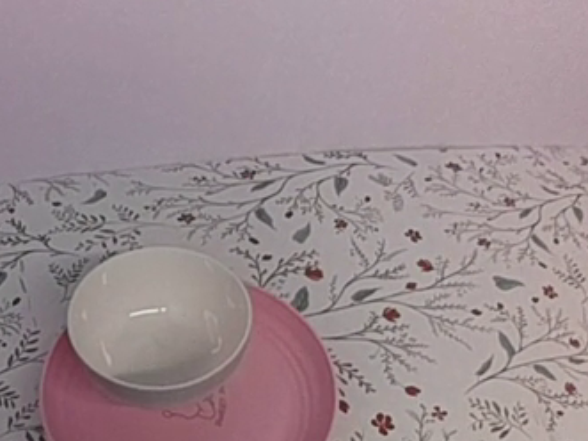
Q1. The white cup @ x=158, y=320 — how wide is it in reality, in cm? A rough figure will do. Answer in JSON.
A1. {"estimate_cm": 12}

Q2. How far apart are the white cup @ x=158, y=320 and the pink saucer @ x=235, y=415 in real space, point to point, in cm? A rough figure will do. Answer in JSON.
A2. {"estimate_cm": 8}

Q3. What distance separates the pink saucer @ x=235, y=415 from the camera, in cm? A rough figure will do. Answer in JSON.
A3. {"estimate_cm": 40}

